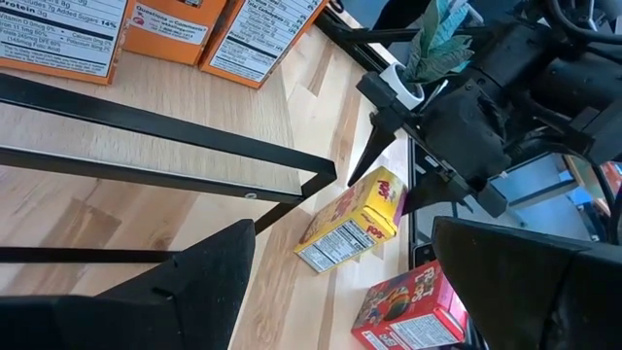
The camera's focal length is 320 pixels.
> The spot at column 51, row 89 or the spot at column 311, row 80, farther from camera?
Seen from the camera, of the spot at column 51, row 89 and the spot at column 311, row 80 the further one is the spot at column 311, row 80.
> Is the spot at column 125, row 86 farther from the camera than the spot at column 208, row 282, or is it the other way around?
Between the spot at column 125, row 86 and the spot at column 208, row 282, the greater distance from the camera belongs to the spot at column 125, row 86.
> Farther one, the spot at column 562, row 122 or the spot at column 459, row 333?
Between the spot at column 562, row 122 and the spot at column 459, row 333, the more distant from the lens is the spot at column 459, row 333.
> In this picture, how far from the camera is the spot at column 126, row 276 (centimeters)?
The depth of the spot at column 126, row 276 is 26.4 centimeters.
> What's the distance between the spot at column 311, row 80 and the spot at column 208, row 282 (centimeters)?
From the spot at column 311, row 80 to the spot at column 208, row 282 it is 53.2 centimeters.
